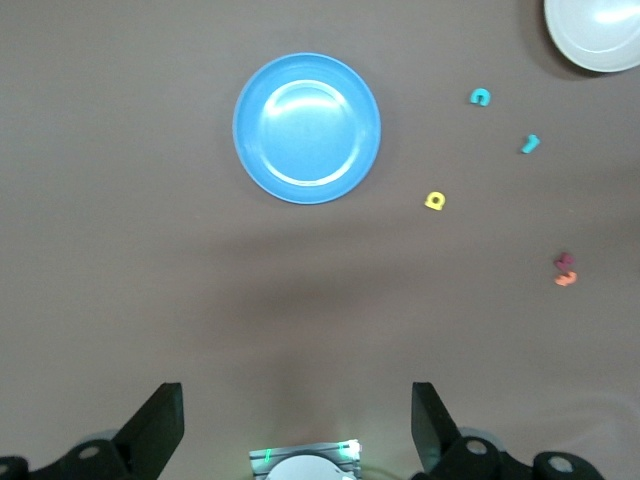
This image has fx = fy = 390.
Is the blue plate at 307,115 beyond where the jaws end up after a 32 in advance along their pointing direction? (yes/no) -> No
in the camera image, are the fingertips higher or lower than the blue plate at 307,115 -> Lower
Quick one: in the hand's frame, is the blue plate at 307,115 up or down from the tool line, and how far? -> Up: 8.2 in
